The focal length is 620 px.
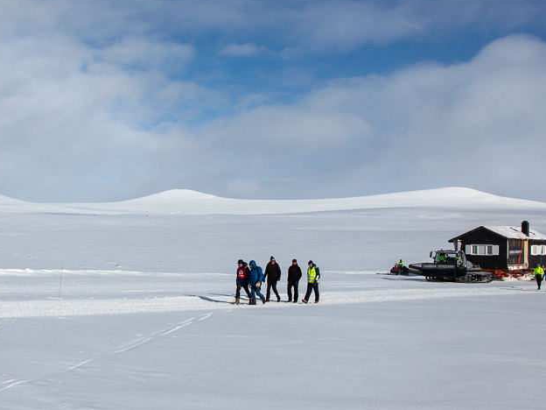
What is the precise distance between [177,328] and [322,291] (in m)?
12.6

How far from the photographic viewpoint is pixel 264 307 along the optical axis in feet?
61.4

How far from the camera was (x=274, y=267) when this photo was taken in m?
20.5

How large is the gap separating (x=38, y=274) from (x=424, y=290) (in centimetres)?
1680

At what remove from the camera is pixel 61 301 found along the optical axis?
1723 cm

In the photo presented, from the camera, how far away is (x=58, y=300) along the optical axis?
17.8 metres

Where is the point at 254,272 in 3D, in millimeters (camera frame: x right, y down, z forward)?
(-620, 2142, 19640)

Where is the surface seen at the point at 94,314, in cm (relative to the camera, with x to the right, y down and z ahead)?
(-445, 275, 1508)

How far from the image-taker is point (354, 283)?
96.3 feet

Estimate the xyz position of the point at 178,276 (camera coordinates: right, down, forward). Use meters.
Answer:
(-4.55, 3.47, 29.70)

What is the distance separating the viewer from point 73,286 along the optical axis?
22.7m

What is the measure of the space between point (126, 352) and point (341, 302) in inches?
459

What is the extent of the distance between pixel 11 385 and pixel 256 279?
12.5 metres

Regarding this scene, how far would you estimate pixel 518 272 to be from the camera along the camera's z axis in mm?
40624

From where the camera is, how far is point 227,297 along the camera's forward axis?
70.4ft

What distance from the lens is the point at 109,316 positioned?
14.8m

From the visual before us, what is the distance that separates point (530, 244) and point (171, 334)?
35.6 metres
